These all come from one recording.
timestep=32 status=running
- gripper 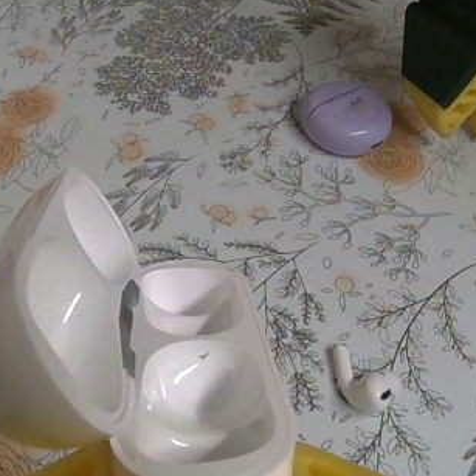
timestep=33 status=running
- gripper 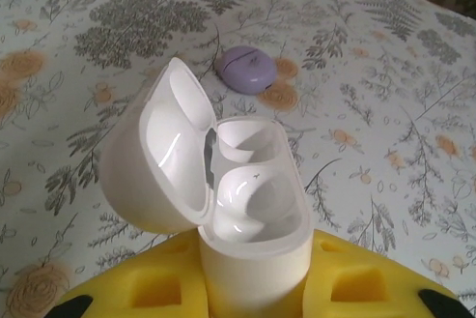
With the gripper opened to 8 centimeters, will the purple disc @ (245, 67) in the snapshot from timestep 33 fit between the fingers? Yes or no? Yes
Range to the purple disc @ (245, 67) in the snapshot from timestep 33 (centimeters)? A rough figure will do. The purple disc @ (245, 67) in the snapshot from timestep 33 sits about 31 centimeters away.
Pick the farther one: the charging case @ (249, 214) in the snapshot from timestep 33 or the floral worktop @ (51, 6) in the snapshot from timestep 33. The floral worktop is the farther one.
